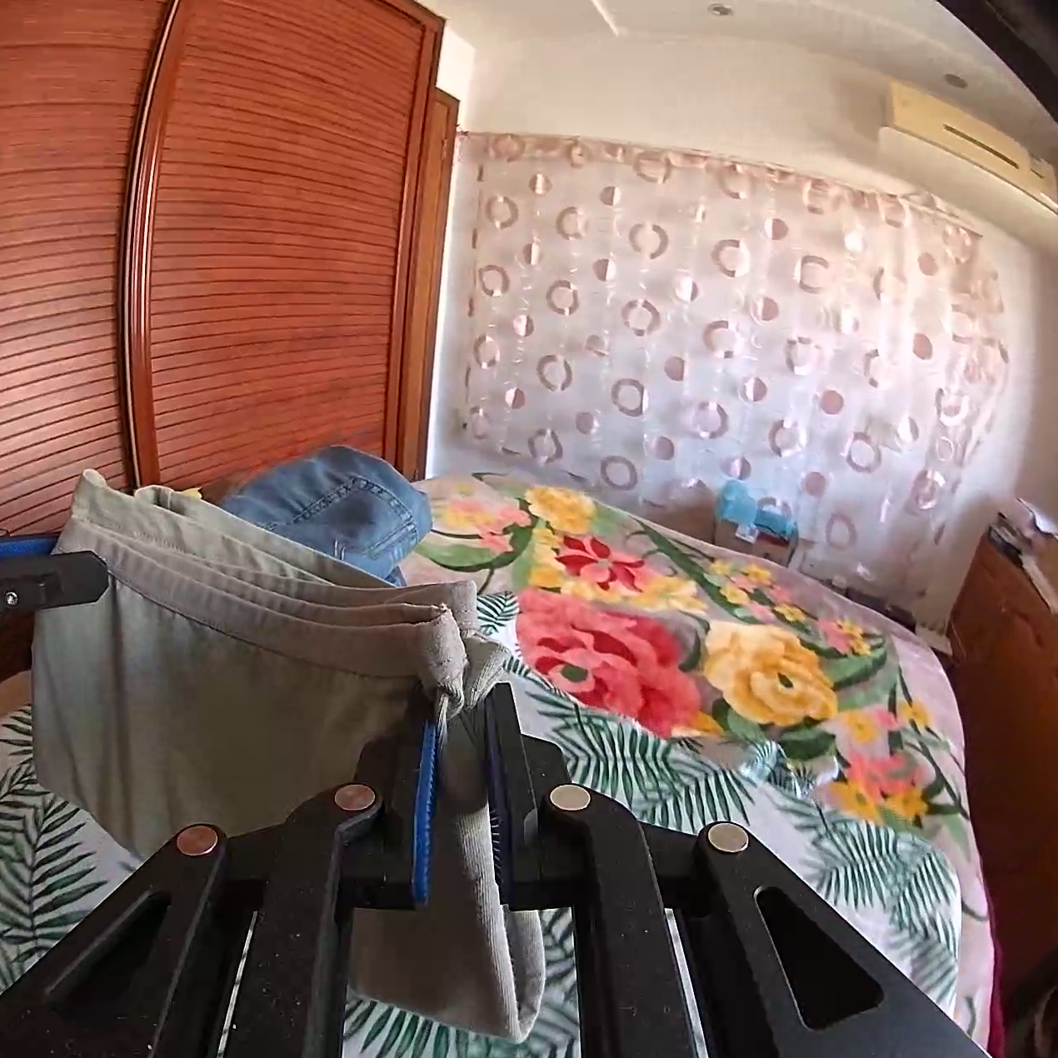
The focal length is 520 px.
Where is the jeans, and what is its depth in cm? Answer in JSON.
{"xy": [340, 501], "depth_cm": 37.2}
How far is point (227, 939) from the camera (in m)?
0.057
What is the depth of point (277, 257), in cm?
79.8
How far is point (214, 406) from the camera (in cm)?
81.9
